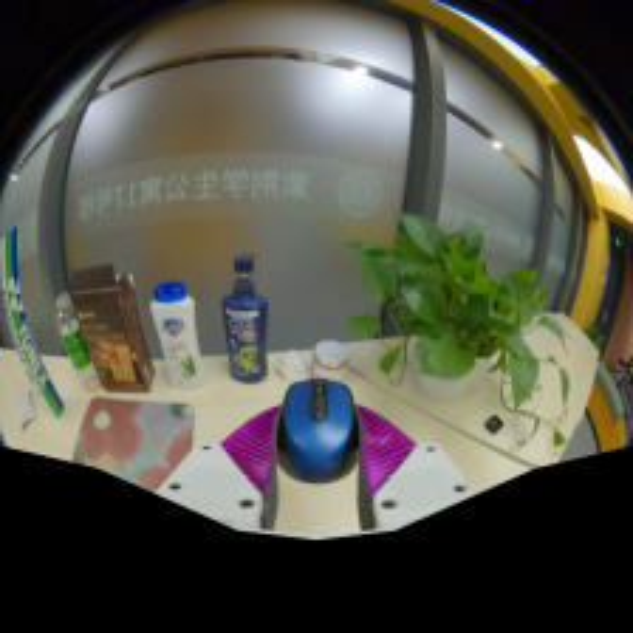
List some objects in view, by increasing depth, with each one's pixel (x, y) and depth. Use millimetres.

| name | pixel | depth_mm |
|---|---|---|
| white bottle with blue cap | [173, 309] | 344 |
| small black square object | [493, 425] | 369 |
| green potted plant | [447, 312] | 386 |
| dark blue pump bottle | [247, 312] | 389 |
| small round container | [332, 357] | 461 |
| crumpled white tissue | [289, 365] | 484 |

